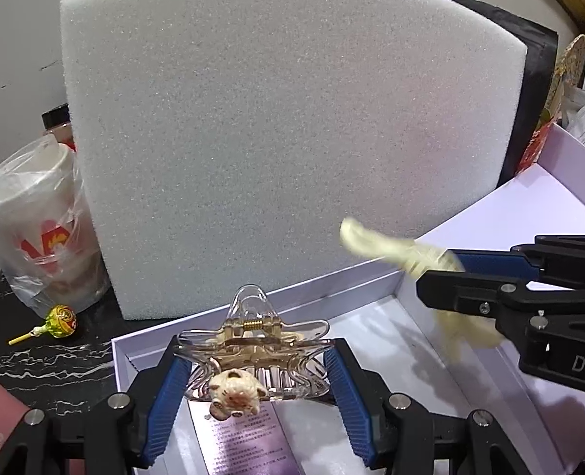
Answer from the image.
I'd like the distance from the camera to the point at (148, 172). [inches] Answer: 6.3in
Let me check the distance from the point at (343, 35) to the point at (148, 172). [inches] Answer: 5.5in
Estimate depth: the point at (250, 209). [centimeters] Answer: 18.8cm
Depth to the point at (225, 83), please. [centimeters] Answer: 14.5cm
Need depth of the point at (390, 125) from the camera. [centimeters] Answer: 17.8cm
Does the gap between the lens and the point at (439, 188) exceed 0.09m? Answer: yes
